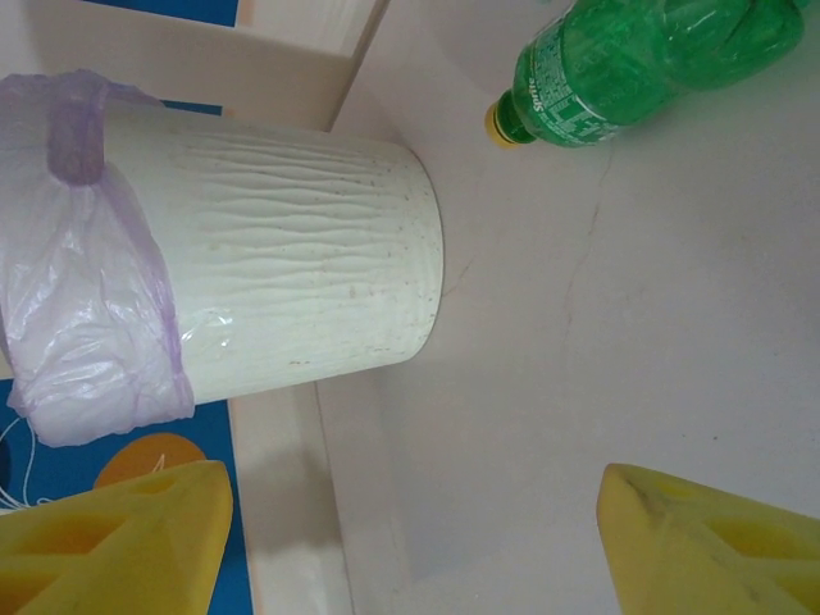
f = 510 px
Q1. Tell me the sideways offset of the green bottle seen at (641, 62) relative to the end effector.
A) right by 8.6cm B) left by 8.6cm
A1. A

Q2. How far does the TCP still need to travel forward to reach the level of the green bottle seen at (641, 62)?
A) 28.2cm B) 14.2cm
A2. B

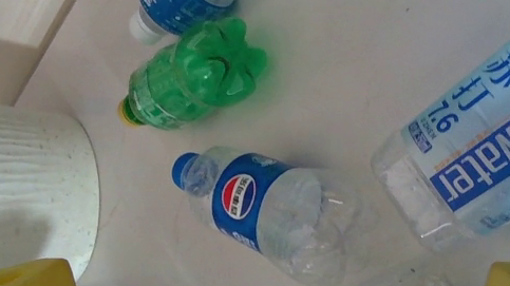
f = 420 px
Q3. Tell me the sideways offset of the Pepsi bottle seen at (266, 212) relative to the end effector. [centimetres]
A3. left by 0.6cm

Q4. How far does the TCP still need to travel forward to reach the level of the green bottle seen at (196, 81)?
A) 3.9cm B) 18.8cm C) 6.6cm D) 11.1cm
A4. B

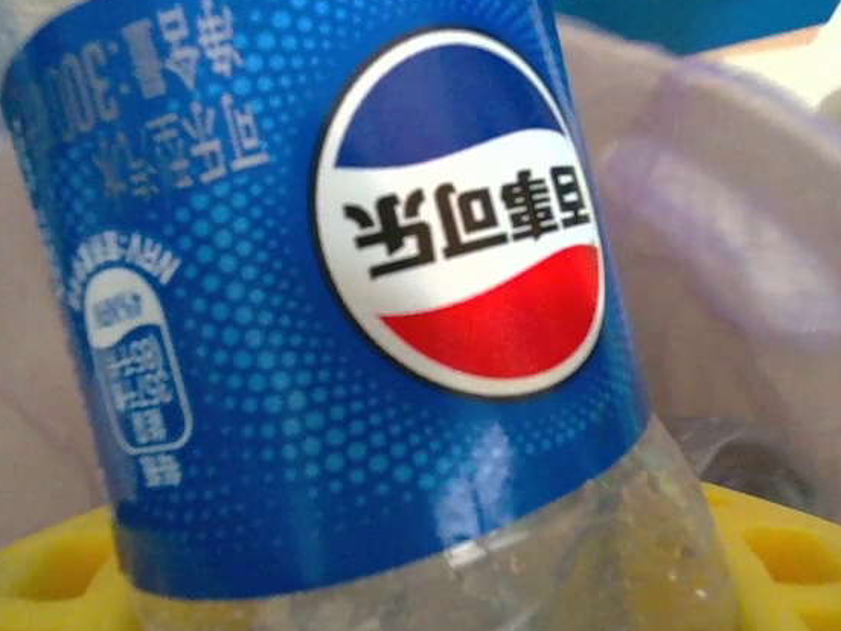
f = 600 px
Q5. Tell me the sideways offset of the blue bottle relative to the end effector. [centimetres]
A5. left by 1.1cm

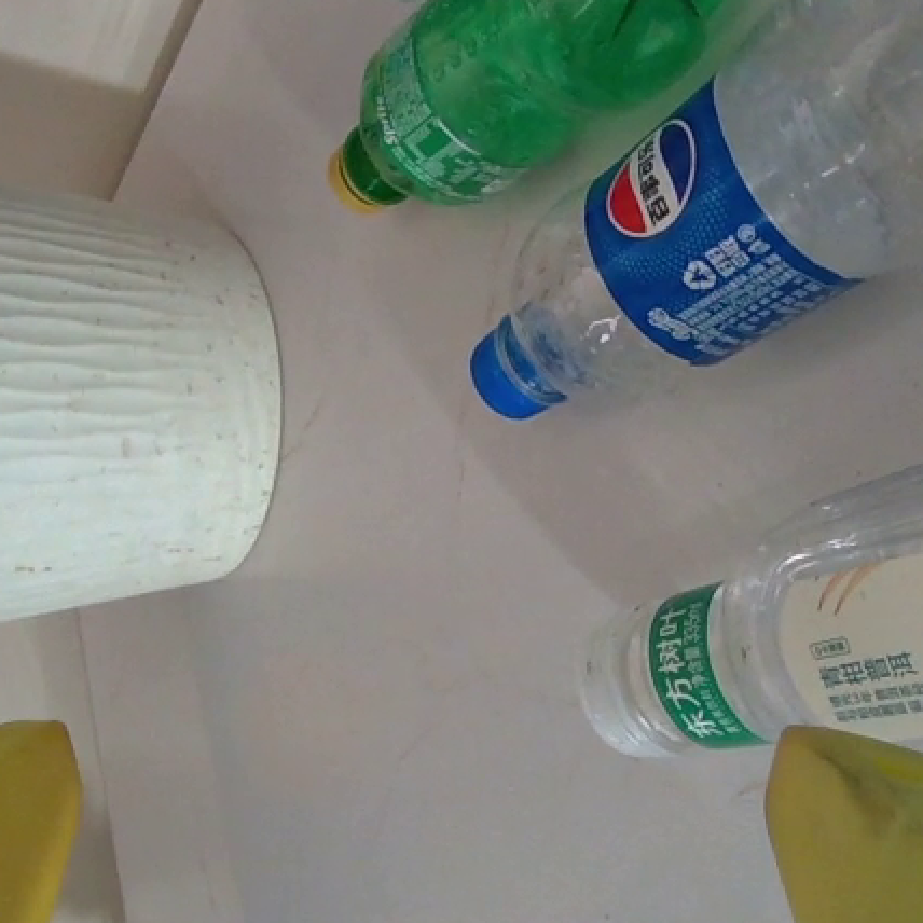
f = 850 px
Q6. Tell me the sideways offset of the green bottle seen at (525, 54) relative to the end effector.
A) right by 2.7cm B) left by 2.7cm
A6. A

